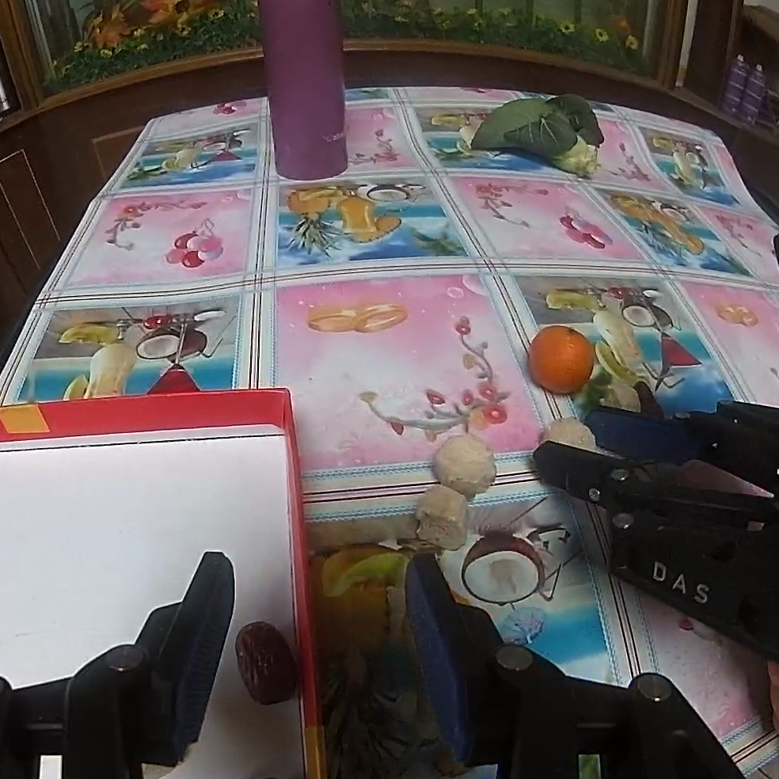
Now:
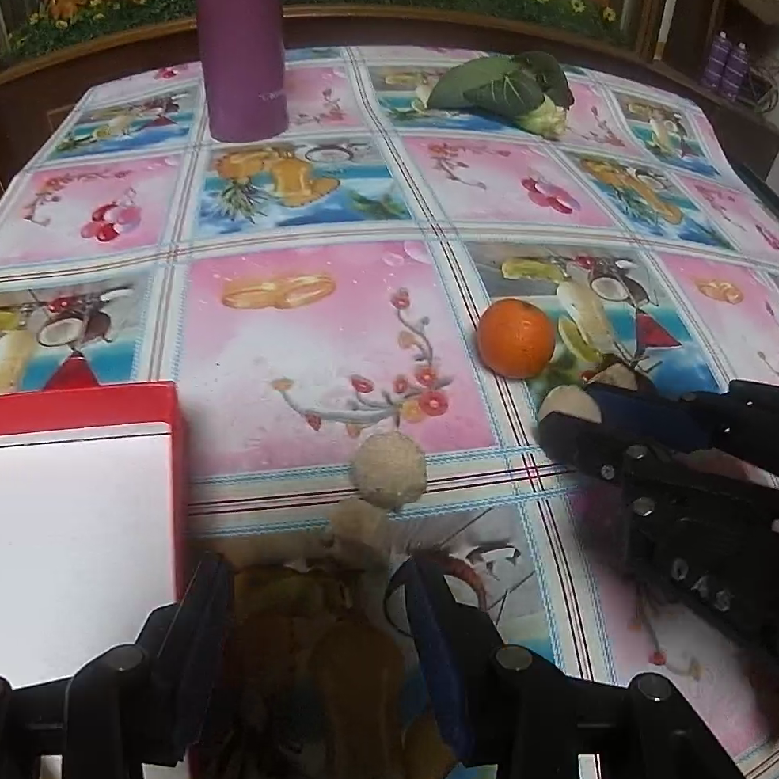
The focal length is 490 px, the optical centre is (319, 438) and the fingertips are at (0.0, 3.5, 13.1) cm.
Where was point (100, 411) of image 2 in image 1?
[216, 413]
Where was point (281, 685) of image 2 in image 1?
[377, 644]
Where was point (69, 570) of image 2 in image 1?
[188, 550]
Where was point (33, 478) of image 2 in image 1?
[147, 472]
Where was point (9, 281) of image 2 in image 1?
[101, 299]
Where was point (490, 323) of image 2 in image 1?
[539, 347]
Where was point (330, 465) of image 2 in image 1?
[413, 462]
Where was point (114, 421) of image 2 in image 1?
[229, 422]
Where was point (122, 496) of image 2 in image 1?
[237, 487]
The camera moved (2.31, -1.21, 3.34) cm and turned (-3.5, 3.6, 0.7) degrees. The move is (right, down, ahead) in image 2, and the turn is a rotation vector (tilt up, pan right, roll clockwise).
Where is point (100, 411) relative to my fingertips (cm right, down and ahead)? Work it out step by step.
Same point in image 1: (216, 413)
Lens distortion: too large to triangulate
Estimated depth ≈ 16.3 cm
Right of the camera ≈ -7.9 cm
Down from the camera ≈ -1.0 cm
Offset = (right, down, depth) − fingertips = (-7.9, -1.0, 16.3) − (0.0, 3.5, 13.1) = (-7.9, -4.5, 3.2) cm
Between the fingers? no
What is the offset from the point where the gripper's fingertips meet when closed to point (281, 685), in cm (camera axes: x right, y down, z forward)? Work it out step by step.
Same point in image 1: (377, 644)
Lens distortion: too large to triangulate
Estimated depth ≈ 13.6 cm
Right of the camera ≈ -1.2 cm
Down from the camera ≈ 7.6 cm
Offset = (right, down, depth) − fingertips = (-1.2, 7.6, 13.6) − (0.0, 3.5, 13.1) = (-1.2, 4.1, 0.5) cm
Between the fingers? no
